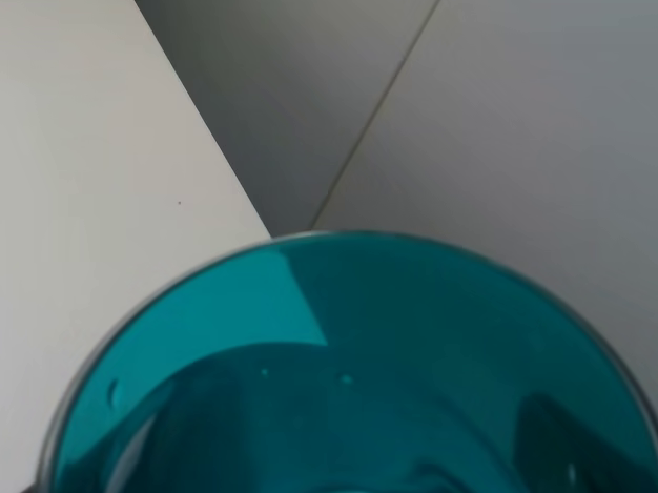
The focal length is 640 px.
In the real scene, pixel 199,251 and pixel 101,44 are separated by 17.3 centimeters, point to point.
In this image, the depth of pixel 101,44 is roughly 41.4 centimeters.
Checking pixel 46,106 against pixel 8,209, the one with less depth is pixel 8,209.
